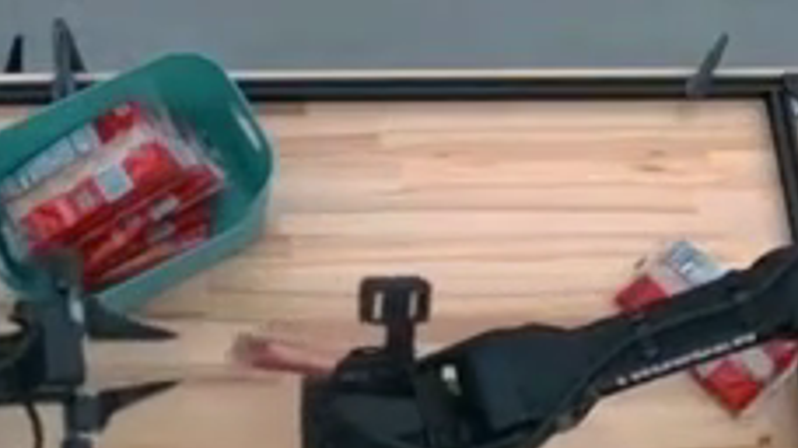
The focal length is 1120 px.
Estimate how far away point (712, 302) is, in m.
0.673
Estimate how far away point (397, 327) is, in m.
0.836
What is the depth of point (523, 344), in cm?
70.1
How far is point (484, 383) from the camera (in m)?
0.699
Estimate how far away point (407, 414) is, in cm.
72.0
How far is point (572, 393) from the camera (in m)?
0.682
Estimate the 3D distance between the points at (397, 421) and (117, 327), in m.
0.281
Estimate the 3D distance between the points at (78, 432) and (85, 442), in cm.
1.0
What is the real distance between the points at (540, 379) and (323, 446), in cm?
14.8
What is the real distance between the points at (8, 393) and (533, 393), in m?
0.397
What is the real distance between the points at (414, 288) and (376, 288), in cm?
3.1
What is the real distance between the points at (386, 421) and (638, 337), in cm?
16.6
